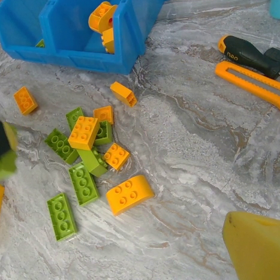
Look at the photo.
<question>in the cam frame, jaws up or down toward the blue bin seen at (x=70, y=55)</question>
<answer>Up.</answer>
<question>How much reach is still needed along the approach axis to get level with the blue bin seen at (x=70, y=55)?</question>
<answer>369 mm.</answer>
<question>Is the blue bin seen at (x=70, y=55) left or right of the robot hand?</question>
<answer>Left.</answer>
